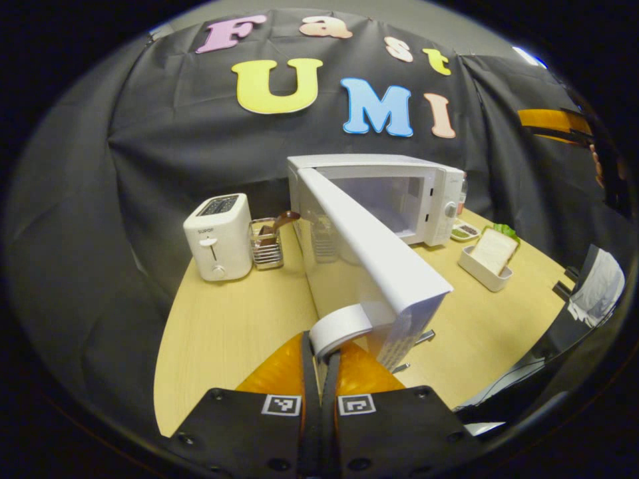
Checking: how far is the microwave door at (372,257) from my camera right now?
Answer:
12.3 centimetres
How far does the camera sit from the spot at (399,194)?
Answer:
61.9 centimetres
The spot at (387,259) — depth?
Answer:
12.0 centimetres
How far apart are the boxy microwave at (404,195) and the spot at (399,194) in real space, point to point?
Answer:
2.0 centimetres
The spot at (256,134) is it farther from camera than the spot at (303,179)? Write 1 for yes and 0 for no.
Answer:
1
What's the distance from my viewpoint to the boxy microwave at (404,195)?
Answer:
60.6 centimetres
